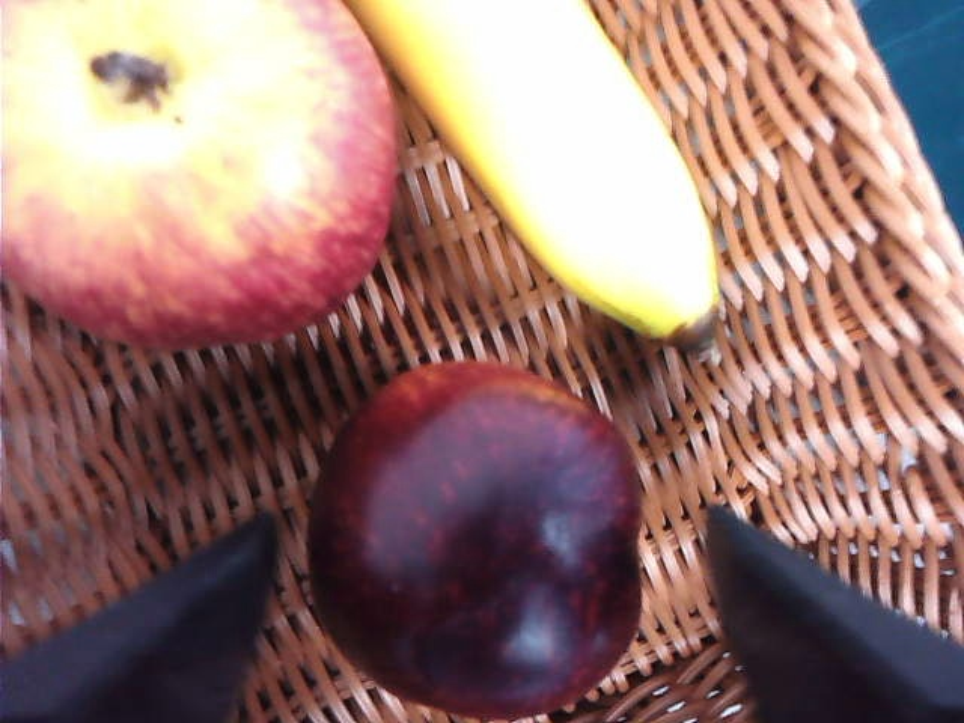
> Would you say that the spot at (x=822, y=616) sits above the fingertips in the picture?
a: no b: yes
a
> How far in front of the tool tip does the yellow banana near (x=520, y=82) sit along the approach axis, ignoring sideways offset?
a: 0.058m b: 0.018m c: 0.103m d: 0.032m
d
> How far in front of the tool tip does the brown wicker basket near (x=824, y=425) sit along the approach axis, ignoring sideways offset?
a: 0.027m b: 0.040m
a
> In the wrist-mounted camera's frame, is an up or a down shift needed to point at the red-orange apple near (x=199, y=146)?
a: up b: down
a
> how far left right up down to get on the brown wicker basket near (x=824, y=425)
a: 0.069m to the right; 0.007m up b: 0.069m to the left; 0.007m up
a
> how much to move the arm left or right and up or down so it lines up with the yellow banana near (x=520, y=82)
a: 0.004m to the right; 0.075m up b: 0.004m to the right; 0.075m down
a
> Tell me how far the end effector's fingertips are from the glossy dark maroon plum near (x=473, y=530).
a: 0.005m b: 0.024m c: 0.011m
b
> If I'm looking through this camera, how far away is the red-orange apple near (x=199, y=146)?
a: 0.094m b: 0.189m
a
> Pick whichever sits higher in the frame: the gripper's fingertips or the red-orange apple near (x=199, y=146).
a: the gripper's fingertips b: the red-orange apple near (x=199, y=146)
b
